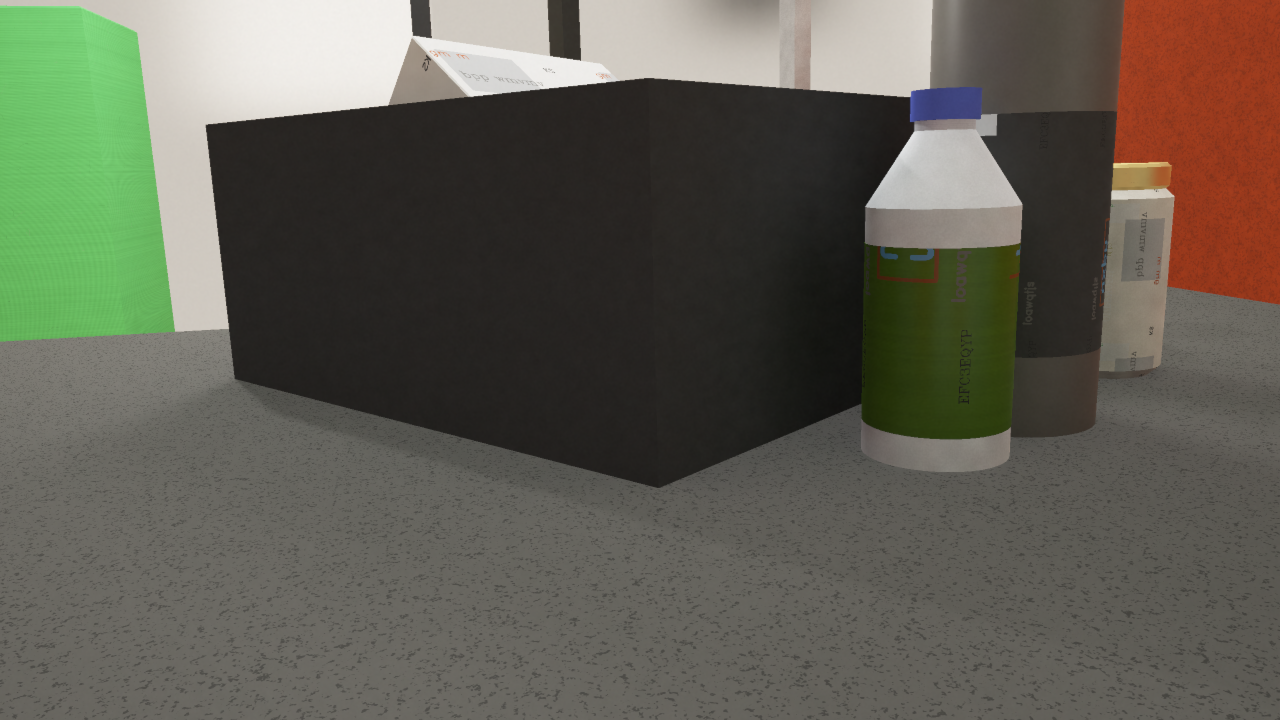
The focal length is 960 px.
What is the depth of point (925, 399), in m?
0.418
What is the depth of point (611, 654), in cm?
27.3
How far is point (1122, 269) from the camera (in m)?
0.566
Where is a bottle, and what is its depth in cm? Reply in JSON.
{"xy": [941, 296], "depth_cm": 40.7}
